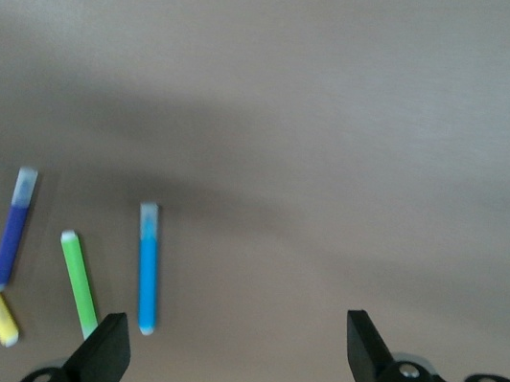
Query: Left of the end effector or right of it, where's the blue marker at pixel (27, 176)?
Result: Left.
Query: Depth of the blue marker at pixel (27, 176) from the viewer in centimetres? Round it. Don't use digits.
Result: Thirty-five centimetres.
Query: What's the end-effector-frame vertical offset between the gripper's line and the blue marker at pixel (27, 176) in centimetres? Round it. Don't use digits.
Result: Up: four centimetres.
